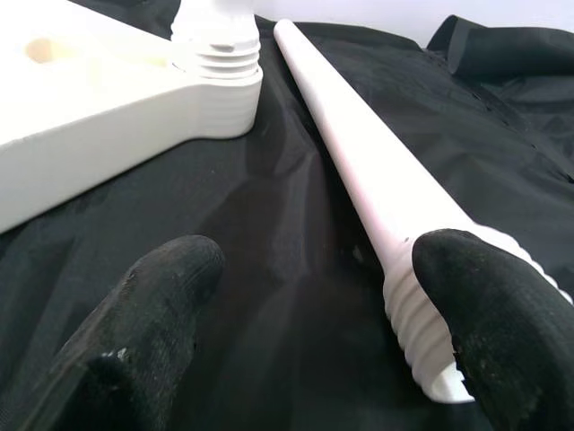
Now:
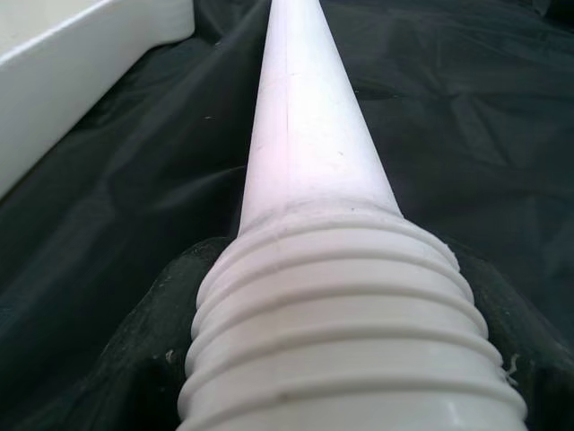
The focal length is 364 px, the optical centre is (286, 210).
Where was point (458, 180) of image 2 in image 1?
hidden
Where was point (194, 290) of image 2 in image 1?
on the gripper
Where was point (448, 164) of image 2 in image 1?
hidden
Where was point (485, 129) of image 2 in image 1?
hidden
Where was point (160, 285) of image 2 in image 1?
on the gripper
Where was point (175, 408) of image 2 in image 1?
on the gripper
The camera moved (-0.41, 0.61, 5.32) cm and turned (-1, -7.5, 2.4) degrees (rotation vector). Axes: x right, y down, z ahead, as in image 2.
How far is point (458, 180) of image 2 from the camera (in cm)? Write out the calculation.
Same point in image 1: hidden, so can't triangulate
Depth ≈ 18.4 cm
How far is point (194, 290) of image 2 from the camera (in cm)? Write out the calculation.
Same point in image 1: it moves with the camera, so can't triangulate
Depth ≈ 6.7 cm
